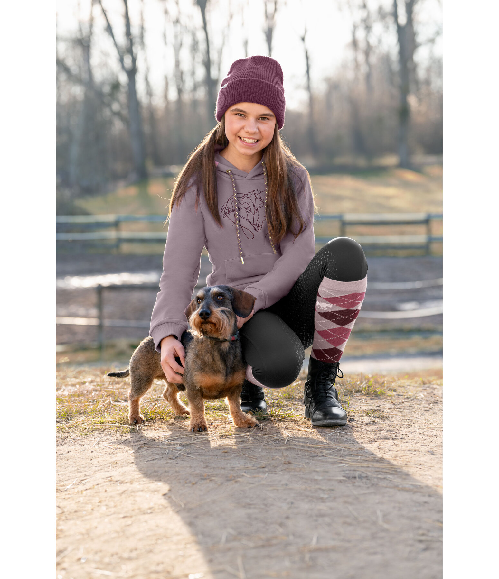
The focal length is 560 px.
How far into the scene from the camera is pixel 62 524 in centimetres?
180

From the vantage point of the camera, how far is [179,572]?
149 cm

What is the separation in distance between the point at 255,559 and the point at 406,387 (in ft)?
8.04

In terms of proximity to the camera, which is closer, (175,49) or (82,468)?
(82,468)

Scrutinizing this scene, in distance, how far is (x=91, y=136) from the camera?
22.5 metres

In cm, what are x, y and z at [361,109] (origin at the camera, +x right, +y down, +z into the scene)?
(474, -762, 2369)

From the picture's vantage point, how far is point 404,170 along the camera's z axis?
70.3 ft

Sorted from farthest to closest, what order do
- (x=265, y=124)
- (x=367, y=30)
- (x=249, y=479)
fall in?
(x=367, y=30), (x=265, y=124), (x=249, y=479)

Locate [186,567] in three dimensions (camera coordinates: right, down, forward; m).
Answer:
(-0.17, 0.75, 1.50)

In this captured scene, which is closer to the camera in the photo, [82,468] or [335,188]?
[82,468]

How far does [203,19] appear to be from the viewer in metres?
18.8

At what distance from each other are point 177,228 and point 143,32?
19.0 metres

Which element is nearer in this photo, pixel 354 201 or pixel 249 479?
pixel 249 479

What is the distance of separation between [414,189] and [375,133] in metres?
5.36

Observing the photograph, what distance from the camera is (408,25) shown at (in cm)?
2048

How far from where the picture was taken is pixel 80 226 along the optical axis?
14.5 metres

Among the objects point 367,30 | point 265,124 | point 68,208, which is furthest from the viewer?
point 367,30

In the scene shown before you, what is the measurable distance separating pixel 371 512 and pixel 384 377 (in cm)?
250

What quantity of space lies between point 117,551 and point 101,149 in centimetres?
2257

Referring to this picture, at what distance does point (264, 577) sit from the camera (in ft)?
4.78

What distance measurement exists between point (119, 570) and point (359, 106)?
80.2 feet

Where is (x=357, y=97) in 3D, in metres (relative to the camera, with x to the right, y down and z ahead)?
(4.64, -8.24, 23.92)

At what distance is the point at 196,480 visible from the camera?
207cm
